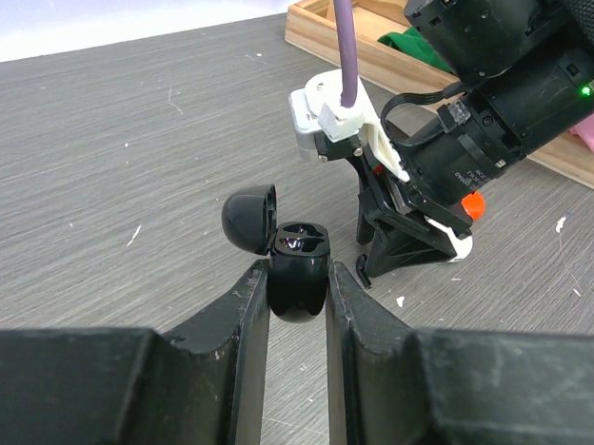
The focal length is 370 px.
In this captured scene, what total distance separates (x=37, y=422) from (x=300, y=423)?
0.255 m

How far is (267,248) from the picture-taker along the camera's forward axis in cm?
12.5

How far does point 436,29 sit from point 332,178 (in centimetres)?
23.0

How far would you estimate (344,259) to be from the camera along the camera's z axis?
0.343 m

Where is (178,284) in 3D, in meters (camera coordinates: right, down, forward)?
(-0.097, 0.051, 0.305)

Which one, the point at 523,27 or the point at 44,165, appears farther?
the point at 44,165

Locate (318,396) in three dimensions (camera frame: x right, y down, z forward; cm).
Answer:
(1.5, 12.4, 26.5)

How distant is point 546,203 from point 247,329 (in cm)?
46.6

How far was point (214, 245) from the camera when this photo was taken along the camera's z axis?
13.11 inches

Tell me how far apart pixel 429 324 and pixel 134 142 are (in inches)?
13.66

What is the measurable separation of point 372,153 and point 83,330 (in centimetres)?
21.8

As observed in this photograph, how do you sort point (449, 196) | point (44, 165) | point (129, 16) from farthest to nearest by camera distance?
point (129, 16)
point (44, 165)
point (449, 196)

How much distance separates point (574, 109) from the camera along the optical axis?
0.668 ft

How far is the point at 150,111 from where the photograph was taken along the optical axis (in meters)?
0.438

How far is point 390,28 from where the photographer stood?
0.666 meters

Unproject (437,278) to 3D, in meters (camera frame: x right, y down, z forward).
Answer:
(0.130, 0.052, 0.344)

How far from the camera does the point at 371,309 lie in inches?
3.67

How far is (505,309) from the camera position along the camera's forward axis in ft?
1.090

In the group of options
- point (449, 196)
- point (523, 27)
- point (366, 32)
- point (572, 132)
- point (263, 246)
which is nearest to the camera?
point (263, 246)

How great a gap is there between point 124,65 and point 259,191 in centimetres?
46.6

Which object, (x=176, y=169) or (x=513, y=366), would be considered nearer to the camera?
(x=513, y=366)

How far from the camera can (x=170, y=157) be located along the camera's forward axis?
395 millimetres

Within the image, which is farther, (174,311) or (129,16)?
(129,16)
